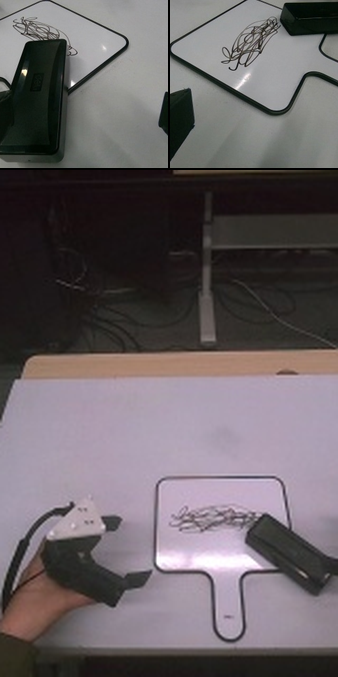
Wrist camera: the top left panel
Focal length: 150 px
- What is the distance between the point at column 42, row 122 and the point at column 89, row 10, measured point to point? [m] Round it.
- 0.23 m
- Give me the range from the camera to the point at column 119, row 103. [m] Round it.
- 0.16 m
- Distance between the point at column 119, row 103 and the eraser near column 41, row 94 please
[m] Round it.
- 0.08 m
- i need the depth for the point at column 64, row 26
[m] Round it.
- 0.24 m
